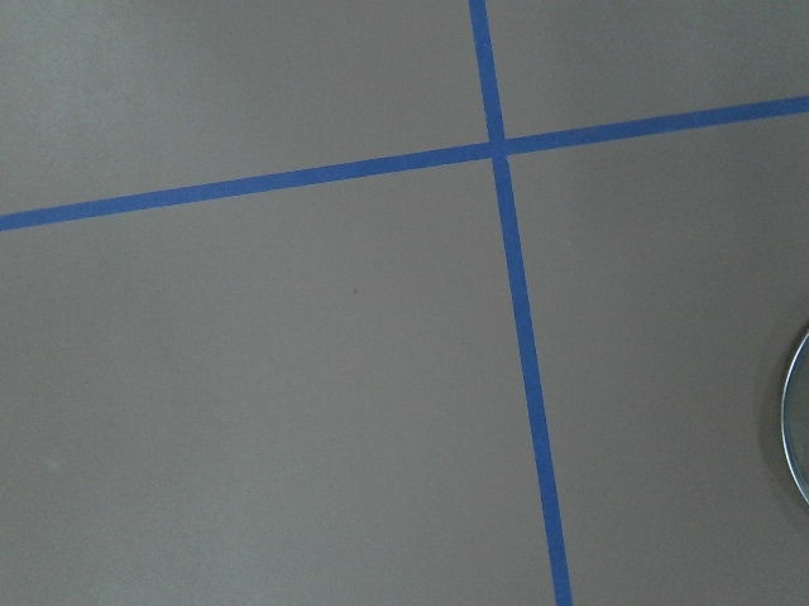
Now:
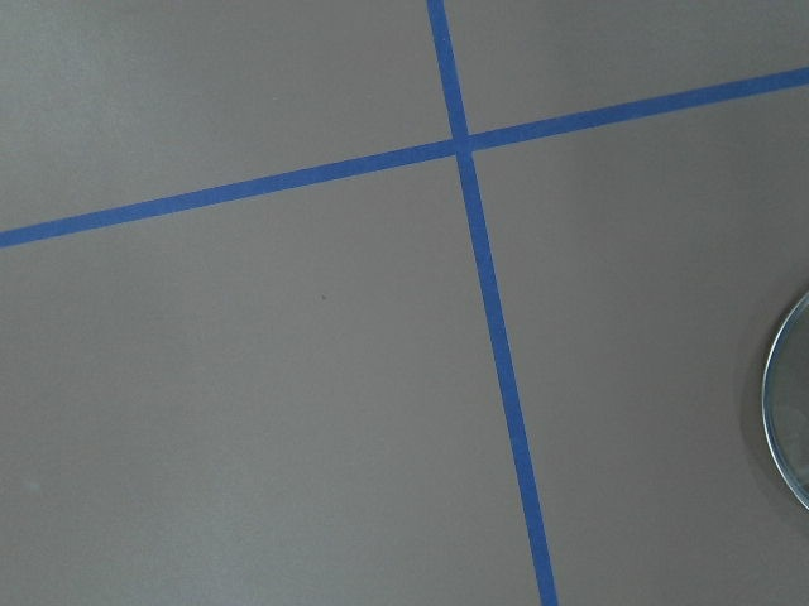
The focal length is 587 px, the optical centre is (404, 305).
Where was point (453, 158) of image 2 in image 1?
[489, 160]
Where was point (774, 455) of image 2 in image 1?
[791, 468]
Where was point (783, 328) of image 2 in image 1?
[803, 344]
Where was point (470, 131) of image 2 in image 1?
[507, 136]
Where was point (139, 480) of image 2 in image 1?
[160, 464]
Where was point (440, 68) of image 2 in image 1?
[480, 73]
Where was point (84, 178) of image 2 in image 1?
[122, 161]
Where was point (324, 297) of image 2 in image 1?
[355, 290]
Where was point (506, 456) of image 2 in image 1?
[527, 456]
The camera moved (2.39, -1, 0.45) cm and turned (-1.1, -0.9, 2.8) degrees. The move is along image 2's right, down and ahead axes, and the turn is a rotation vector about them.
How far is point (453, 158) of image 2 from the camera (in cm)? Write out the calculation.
In image 1: (489, 160)
Lens distortion: small
Corrected for the turn = (489, 160) rotated by (1.1, 0.9, -2.8) degrees = (491, 143)
Shift in x = 491 - 453 = 38 px
Pixels from centre = 491 - 404 = 87 px
Depth = (focal length * move right - pixels from centre * move ahead) / shift = (587 * 2.39 - 87 * 0.45) / 38 = (1402.93 - 39.15) / 38 = 1363.78 / 38 = 35.9 cm
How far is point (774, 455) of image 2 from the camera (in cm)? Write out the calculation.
In image 1: (791, 468)
Lens distortion: small
Corrected for the turn = (791, 468) rotated by (1.1, 0.9, -2.8) degrees = (810, 438)
Shift in x = 810 - 774 = 36 px
Pixels from centre = 810 - 404 = 406 px
Depth = (focal length * move right - pixels from centre * move ahead) / shift = (587 * 2.39 - 406 * 0.45) / 36 = (1402.93 - 182.7) / 36 = 1220.23 / 36 = 33.9 cm
